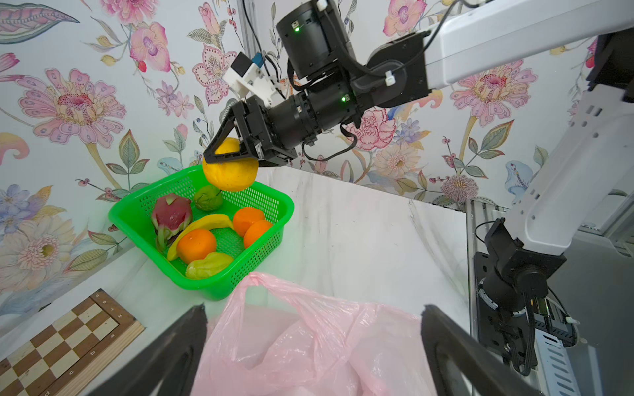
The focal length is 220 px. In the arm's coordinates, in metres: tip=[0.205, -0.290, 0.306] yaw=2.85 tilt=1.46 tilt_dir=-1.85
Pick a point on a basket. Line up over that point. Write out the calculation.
Basket: pixel (264, 255)
Spot straight below the gripper: below the picture
Error right in the picture: about -0.111 m
Error up in the picture: about 0.279 m
Picture right, in the arm's axes = (cos(yaw), sin(yaw)) = (cos(2.85), sin(2.85)) = (-0.958, 0.287)
Picture up, in the arm's axes = (-sin(yaw), cos(yaw)) = (-0.287, -0.958)
Move = error right * picture right + error up * picture up = -0.111 * (-0.958, 0.287) + 0.279 * (-0.287, -0.958) = (0.026, -0.299) m
New position = tip + move = (0.205, -0.290) + (0.026, -0.299) = (0.231, -0.589) m
Length of the move = sqrt(0.026^2 + (-0.299)^2) = 0.300 m
Already lined up (within 0.02 m)? 0.300 >= 0.02, so no
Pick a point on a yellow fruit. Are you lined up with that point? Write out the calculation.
Yellow fruit: pixel (231, 175)
Spot straight below the gripper: below the picture
Error right in the picture: about -0.109 m
Error up in the picture: about 0.211 m
Picture right, in the arm's axes = (cos(yaw), sin(yaw)) = (cos(2.85), sin(2.85)) = (-0.958, 0.287)
Picture up, in the arm's axes = (-sin(yaw), cos(yaw)) = (-0.287, -0.958)
Move = error right * picture right + error up * picture up = -0.109 * (-0.958, 0.287) + 0.211 * (-0.287, -0.958) = (0.044, -0.233) m
New position = tip + move = (0.205, -0.290) + (0.044, -0.233) = (0.249, -0.523) m
Length of the move = sqrt(0.044^2 + (-0.233)^2) = 0.237 m
Lined up (within 0.02 m)? 0.237 >= 0.02, so no
